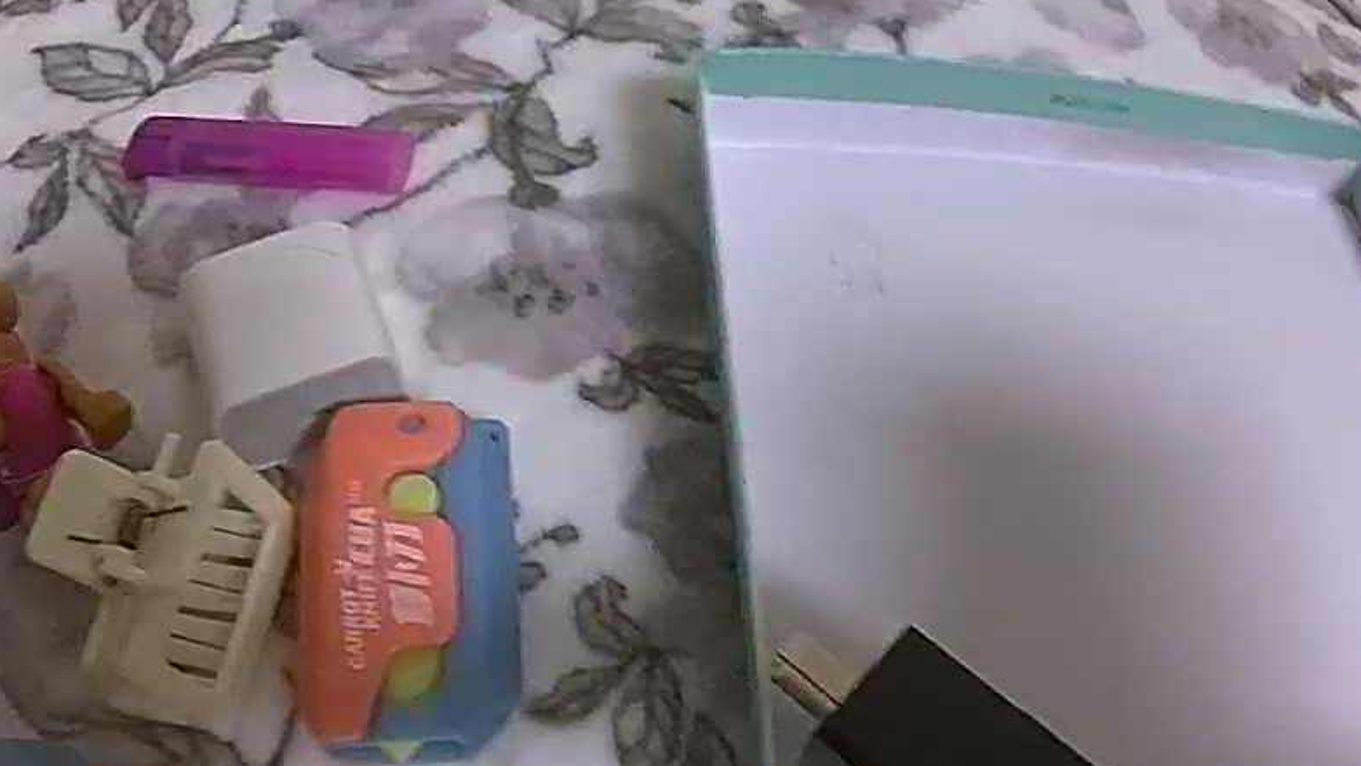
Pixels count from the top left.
(1) Should a planner that only sees the left half of the picture be able to grasp the orange-and-blue case located at <406, 604>?
a) no b) yes
Solution: b
(2) In a NumPy image array indexed as img[row, col] with row 0 at the top, is the row index of the white plug smaller than that of the cream hair clip?
a) yes b) no
Solution: a
